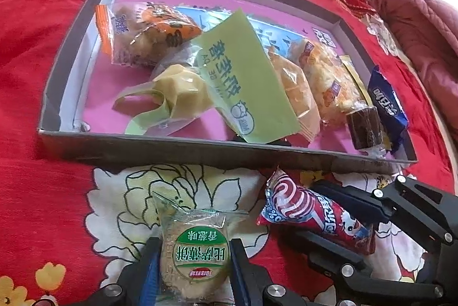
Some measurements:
**Would the green label at 201,252 go between two walls 1 centimetre apart?**
No.

**How far apart are the shallow grey box at 71,63 and the green label at 201,252 in real space, point to point in centimeters?**
Roughly 13.6 centimetres.

**What's the camera's distance to the shallow grey box in centimeters?**
Close to 12.3 centimetres.

